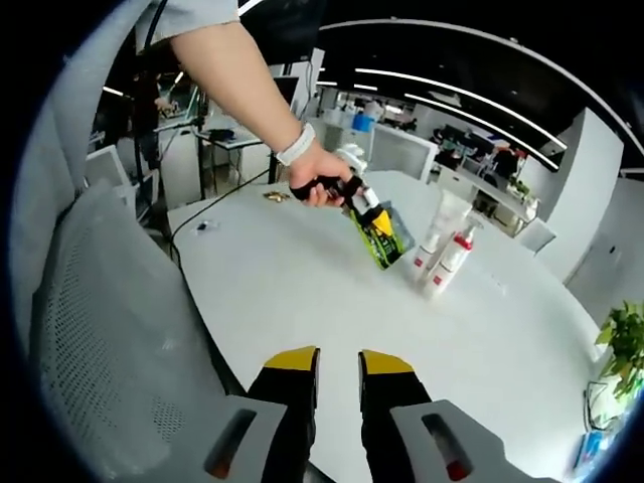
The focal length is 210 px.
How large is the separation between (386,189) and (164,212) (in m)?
1.836

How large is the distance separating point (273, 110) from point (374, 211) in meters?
0.230

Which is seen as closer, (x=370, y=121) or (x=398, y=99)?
(x=370, y=121)

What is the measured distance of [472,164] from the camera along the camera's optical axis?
125.48 inches

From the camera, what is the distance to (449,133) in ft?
13.811

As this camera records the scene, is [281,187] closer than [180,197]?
Yes

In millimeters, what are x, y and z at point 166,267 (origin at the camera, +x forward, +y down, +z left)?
(259, 24, 269)

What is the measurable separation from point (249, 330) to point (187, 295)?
132 mm

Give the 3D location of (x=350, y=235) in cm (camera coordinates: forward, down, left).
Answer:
(48.4, -3.7, -3.4)

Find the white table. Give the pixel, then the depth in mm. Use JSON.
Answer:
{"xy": [302, 292], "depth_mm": 328}

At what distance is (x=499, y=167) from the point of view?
9.563 ft

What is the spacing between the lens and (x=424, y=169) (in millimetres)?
1138

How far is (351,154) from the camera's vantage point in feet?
1.170

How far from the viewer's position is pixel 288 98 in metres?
0.608

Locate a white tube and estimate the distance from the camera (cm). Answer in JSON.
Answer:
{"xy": [440, 223], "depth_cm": 34.1}

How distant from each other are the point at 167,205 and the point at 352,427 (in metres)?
2.017

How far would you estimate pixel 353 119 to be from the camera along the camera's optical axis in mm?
2714

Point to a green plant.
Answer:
(624, 347)

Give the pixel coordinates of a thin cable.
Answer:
[212,203]

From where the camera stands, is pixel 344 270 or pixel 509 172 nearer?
pixel 344 270

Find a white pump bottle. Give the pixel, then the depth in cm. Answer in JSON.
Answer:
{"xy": [449, 264], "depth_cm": 31.8}

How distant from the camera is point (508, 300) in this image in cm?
41.8
